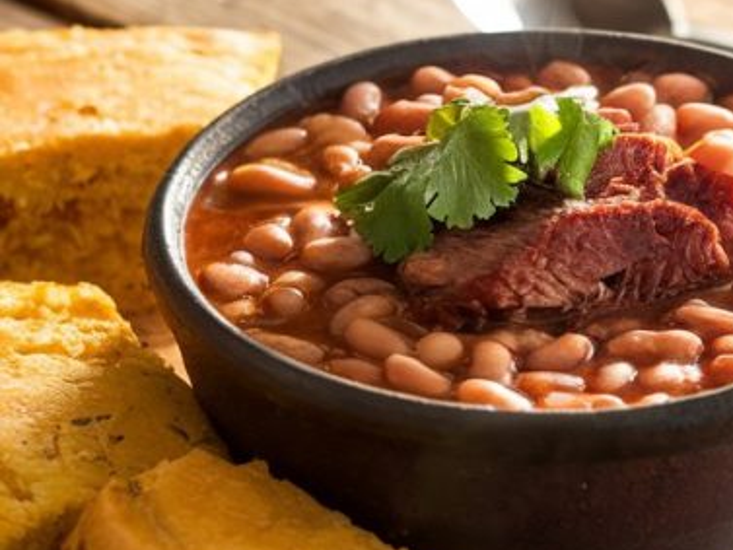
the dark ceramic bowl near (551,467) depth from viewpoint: 77.4 cm
